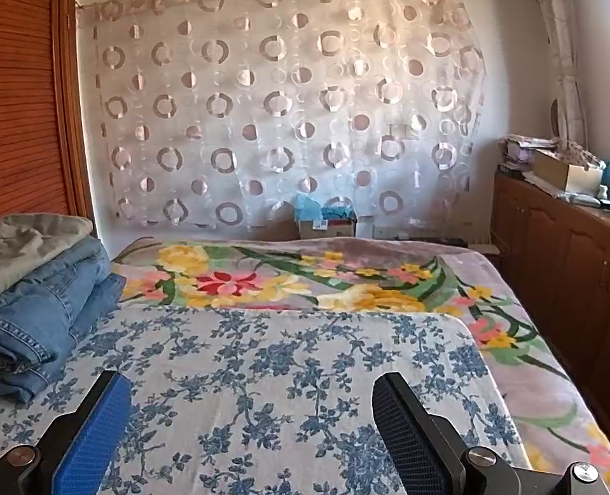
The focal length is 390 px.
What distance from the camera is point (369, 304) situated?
1.151m

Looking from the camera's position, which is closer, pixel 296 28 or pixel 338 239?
pixel 338 239

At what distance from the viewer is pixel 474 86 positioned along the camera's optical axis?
1938 mm

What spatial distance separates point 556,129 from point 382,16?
1125 mm

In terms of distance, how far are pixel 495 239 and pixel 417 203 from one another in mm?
497

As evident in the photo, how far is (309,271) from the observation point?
4.442ft

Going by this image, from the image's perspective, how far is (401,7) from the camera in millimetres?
1831

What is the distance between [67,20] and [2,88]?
485mm

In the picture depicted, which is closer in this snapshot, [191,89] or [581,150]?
[581,150]

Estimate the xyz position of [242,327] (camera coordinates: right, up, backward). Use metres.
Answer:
(-0.084, -0.109, -0.532)

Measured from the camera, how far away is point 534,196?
1.660 meters

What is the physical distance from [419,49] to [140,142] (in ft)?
5.425

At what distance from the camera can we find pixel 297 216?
6.996 ft

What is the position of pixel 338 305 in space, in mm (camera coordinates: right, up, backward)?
(98, -166, -1137)

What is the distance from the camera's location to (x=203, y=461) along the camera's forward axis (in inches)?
12.37

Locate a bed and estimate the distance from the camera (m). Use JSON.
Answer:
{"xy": [255, 363], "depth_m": 0.457}

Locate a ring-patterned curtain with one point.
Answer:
[287, 109]

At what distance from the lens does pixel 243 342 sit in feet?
1.636

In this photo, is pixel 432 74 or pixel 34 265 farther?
pixel 432 74
